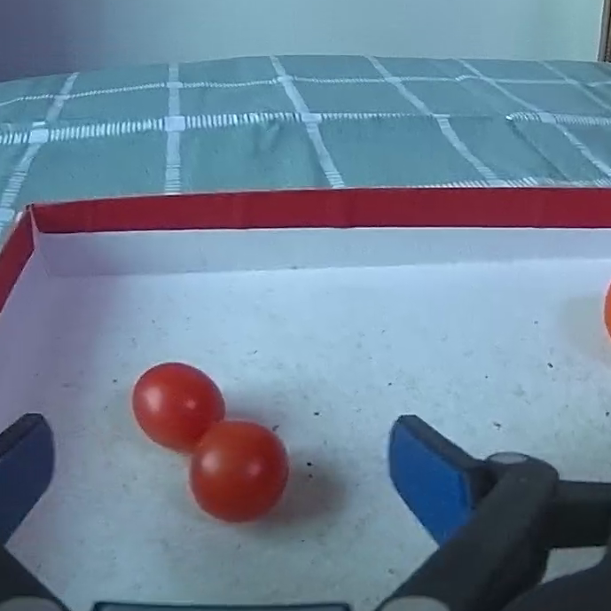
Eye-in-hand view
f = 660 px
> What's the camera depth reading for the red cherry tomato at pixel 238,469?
0.164 metres.
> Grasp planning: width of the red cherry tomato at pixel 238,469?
0.026 metres.
